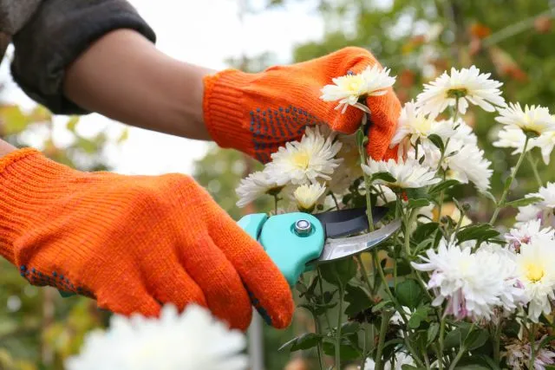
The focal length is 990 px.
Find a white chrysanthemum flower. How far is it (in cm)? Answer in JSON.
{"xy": [471, 280], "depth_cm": 64.9}
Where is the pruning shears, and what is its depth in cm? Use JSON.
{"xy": [315, 236], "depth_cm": 71.5}
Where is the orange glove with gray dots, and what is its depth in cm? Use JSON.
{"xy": [292, 106], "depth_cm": 84.9}
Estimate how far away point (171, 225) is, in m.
0.665
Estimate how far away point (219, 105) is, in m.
0.927
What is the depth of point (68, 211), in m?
0.692
